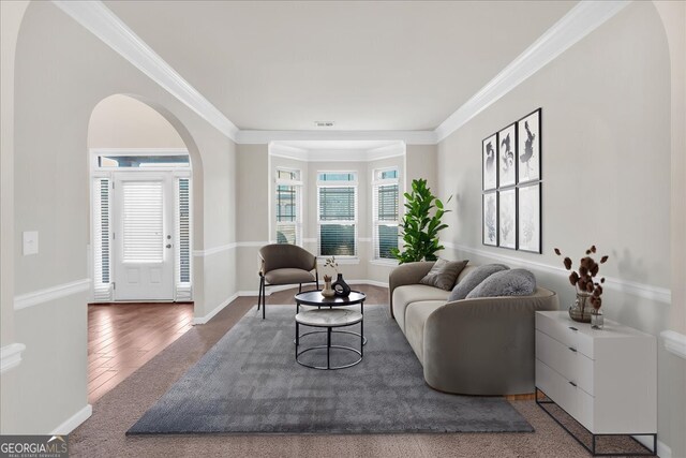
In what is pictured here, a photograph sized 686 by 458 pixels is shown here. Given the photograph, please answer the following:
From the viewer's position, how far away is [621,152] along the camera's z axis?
2.51m

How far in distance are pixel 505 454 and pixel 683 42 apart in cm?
223

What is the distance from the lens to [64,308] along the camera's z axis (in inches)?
100.0

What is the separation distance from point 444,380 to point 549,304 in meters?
0.90

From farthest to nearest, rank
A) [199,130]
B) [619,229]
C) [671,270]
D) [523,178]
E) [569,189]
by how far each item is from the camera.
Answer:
[199,130] > [523,178] > [569,189] > [619,229] > [671,270]

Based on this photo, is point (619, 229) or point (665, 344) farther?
point (619, 229)

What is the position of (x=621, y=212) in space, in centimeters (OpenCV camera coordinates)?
(170, -10, 252)

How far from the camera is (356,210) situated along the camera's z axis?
809 cm

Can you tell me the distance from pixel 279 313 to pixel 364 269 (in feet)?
9.47

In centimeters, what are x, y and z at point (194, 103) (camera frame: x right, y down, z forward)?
(-172, -145, 477)

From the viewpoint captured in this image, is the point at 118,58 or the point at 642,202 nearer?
the point at 642,202

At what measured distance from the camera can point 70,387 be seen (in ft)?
8.43

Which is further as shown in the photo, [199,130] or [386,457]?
[199,130]

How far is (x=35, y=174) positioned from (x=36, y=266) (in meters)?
0.51

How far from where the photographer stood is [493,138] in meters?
4.42

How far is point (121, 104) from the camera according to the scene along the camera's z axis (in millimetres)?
6230

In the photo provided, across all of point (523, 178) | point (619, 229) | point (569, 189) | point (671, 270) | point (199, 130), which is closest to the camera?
point (671, 270)

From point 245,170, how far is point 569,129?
4903 mm

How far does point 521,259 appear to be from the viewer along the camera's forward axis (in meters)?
3.86

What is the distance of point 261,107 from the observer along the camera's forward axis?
17.4 ft

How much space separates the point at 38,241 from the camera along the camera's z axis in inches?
90.6

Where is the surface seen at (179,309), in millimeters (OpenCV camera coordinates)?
(-2353, 1157, 5922)

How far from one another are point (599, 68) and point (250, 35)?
252 centimetres
